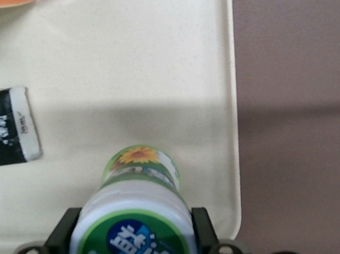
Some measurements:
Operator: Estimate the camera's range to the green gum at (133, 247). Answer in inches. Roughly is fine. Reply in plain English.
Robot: The z-distance from the camera to the green gum at (133, 247) is 5 in.
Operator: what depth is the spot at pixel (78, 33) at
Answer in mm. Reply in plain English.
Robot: The camera is separated from the spot at pixel (78, 33) by 221 mm.
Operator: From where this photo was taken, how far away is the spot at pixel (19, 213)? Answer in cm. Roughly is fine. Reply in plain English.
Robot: The estimated depth of the spot at pixel (19, 213) from the camera is 26 cm.
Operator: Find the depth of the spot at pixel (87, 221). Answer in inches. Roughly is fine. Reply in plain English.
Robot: The spot at pixel (87, 221) has a depth from the camera of 5 in.
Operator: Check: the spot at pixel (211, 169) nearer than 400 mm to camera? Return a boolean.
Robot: true
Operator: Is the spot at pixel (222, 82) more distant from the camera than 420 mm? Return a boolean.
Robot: false
